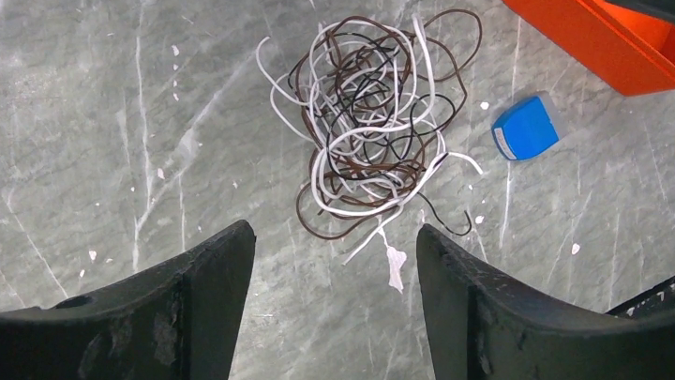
Question: Relative to the orange tray @ (645, 55), is the camera's pointing error a leftward one?
Answer: yes

Question: The orange tray @ (645, 55) lands on which side, right or left, if the image is flipped top-to-bottom?
Answer: right

